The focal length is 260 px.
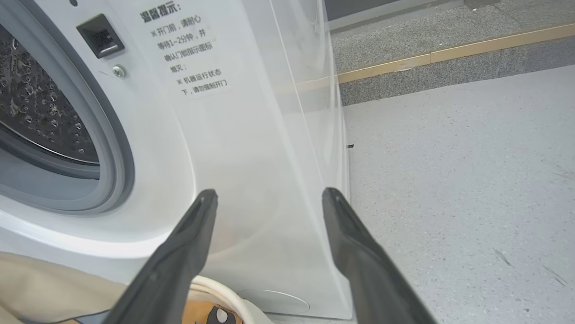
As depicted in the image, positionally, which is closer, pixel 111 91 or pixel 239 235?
pixel 111 91

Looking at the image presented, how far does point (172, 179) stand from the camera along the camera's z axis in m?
0.265

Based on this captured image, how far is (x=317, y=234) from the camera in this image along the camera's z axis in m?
0.265

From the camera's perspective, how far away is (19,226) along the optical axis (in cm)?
39.4

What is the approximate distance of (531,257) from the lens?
466 mm

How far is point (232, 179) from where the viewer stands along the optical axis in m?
0.220

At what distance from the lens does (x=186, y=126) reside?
0.186m

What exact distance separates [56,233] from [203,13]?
476 millimetres

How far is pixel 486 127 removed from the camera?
28.27 inches

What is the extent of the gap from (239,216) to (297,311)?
11.04 inches

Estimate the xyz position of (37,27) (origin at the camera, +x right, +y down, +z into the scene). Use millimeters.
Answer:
(-173, -94, 171)

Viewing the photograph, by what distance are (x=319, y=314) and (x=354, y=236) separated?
42.3cm

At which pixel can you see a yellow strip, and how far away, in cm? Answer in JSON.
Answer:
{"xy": [464, 49], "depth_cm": 79.8}

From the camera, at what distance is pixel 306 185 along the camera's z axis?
0.736 ft

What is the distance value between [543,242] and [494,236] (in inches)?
2.94

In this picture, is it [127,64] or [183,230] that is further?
[127,64]

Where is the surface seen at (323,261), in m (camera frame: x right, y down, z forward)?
(0.042, 0.115, 0.300)

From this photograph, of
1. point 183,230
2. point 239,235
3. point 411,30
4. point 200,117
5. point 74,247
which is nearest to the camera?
point 183,230
